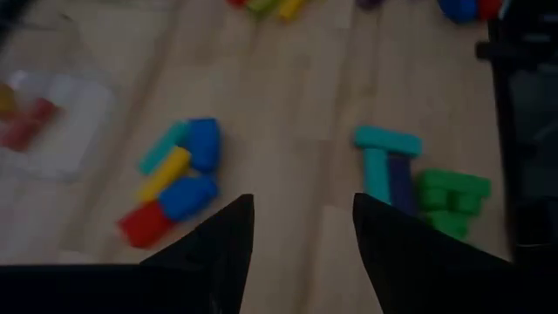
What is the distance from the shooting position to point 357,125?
0.354 meters

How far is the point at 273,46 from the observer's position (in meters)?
0.409

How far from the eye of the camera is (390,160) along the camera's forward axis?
32.0 centimetres

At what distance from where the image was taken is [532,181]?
12.36 inches

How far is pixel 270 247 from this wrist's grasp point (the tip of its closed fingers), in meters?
0.208

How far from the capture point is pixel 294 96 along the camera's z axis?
375mm

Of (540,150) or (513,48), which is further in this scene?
(513,48)

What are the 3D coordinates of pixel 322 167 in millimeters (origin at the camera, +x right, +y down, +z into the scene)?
(48, 10, 334)

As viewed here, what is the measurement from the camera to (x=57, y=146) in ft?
1.179

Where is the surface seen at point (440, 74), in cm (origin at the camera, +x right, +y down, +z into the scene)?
(21.5, -11.5, 37.8)

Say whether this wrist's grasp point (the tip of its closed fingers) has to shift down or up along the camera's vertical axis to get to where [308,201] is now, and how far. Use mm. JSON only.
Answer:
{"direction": "down", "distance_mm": 29}

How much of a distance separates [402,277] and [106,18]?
1.795ft

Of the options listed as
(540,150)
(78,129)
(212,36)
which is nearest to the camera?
(540,150)

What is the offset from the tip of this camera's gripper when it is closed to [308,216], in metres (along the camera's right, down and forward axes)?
(0.020, 0.044, 0.203)

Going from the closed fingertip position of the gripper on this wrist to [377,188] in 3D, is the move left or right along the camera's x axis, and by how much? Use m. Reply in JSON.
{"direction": "right", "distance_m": 0.094}

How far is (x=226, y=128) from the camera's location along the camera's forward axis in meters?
0.360

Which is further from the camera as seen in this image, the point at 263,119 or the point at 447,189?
the point at 263,119

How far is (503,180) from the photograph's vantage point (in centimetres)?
31.9

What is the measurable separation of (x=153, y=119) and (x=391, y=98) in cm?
31.2

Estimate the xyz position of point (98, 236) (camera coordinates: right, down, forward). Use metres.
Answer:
(-0.205, 0.086, 0.313)

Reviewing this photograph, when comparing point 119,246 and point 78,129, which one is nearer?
point 119,246

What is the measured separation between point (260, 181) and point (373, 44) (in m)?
0.256

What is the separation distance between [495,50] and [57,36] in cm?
64.6

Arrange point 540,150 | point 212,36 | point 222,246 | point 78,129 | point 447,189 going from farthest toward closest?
point 212,36 > point 78,129 > point 540,150 > point 447,189 > point 222,246

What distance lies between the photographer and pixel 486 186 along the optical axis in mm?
287

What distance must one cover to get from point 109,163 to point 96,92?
0.117 m

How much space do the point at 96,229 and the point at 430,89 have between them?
44.3 cm
